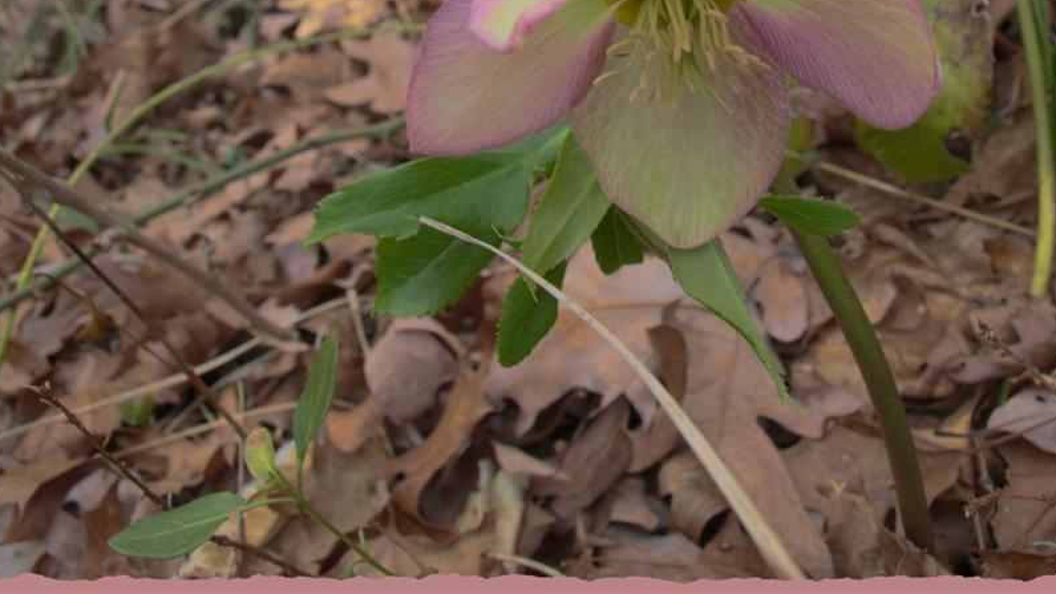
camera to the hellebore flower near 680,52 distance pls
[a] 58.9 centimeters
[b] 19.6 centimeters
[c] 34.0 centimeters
[b]

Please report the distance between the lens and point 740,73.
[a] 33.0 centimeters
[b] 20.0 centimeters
[b]

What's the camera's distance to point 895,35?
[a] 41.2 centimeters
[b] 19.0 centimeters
[b]

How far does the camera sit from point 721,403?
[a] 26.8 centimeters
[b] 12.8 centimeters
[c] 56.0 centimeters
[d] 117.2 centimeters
[a]

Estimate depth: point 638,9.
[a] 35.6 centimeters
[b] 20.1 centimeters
[b]

